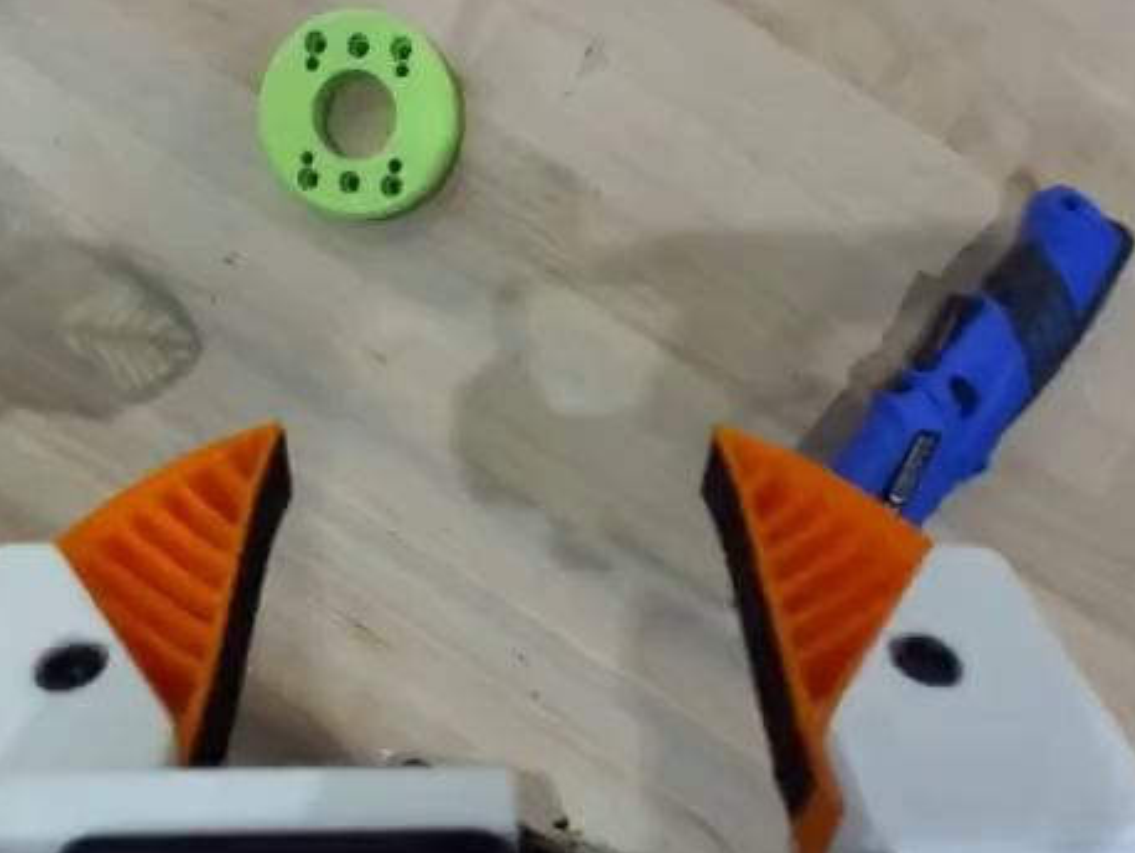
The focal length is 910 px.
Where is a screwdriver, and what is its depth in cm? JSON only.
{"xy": [975, 365], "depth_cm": 36.9}
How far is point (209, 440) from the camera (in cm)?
45.7
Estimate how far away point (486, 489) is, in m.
0.443
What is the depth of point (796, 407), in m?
0.418
